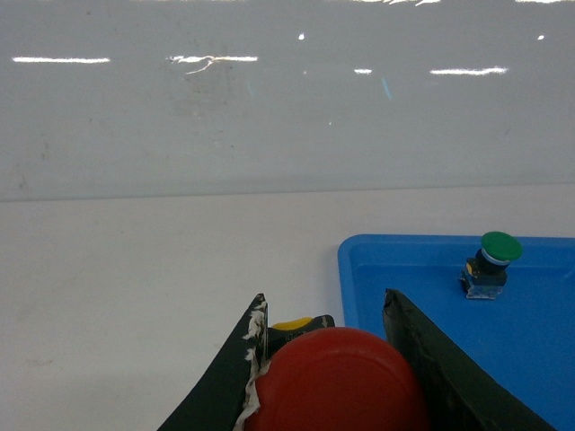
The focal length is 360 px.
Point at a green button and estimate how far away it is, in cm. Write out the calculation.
Pixel: (498, 244)
Edges: (482, 246), (521, 246)
Span in the image = 521 - 482 = 39 px
Actual span ≈ 3.9 cm
Depth = focal length × actual span / span in the image = 360 × 3.9 / 39 = 36.0 cm
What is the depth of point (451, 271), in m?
0.422
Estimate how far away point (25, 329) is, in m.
0.362
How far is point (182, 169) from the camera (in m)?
0.527
